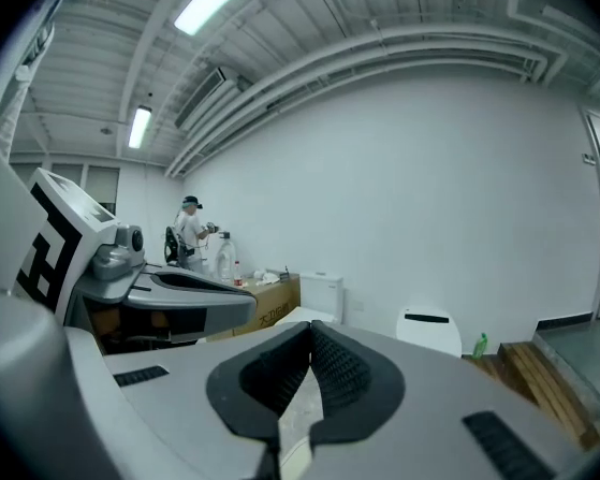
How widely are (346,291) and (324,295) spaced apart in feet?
0.836

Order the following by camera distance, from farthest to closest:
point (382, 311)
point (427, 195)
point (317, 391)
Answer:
point (382, 311) → point (427, 195) → point (317, 391)

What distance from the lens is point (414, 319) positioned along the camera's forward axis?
0.908 metres

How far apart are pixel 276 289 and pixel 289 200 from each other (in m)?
0.955

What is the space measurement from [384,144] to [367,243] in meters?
0.894

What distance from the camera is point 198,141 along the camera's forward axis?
2096mm

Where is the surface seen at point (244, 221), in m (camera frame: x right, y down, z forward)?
(-0.774, -0.252, 2.191)

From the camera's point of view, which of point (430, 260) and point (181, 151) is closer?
point (430, 260)

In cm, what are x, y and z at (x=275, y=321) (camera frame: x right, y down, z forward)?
(-22.2, 71.1, 132.5)

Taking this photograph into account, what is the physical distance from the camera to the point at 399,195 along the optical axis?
3.812 ft

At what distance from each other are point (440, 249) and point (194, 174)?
14.124ft

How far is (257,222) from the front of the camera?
80.65 inches

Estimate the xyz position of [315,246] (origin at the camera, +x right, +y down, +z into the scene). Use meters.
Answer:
(0.150, 0.065, 1.611)

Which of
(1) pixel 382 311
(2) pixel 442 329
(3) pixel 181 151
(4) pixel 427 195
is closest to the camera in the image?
(2) pixel 442 329

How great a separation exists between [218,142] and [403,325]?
336.8 centimetres

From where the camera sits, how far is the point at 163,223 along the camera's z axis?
3104mm

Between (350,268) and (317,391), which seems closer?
(317,391)

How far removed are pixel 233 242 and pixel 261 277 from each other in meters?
1.021

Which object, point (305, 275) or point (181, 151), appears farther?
point (181, 151)

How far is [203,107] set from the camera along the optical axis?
1559 mm

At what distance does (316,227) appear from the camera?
1.598 metres

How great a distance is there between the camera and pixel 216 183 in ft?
8.514

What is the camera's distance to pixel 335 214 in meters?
1.481
